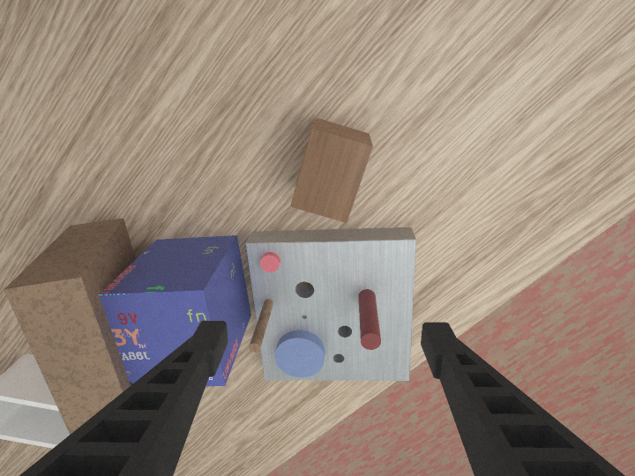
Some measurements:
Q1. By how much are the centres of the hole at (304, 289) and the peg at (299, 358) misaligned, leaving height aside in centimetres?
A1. 6.8

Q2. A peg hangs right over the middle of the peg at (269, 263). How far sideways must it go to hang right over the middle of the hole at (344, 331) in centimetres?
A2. 9.9

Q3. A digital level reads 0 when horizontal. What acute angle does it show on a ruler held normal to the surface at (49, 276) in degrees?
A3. 0

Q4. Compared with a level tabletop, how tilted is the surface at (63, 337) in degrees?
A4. 15

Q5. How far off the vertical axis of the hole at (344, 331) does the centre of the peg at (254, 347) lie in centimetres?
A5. 7.6

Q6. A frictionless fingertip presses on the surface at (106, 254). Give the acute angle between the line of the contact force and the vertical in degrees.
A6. 75

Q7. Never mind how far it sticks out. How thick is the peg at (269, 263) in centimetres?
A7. 1.7

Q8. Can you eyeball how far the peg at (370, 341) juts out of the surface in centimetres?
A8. 6.3

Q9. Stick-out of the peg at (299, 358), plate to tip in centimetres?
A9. 1.2

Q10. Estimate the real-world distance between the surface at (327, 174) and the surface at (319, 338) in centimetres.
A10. 16.8

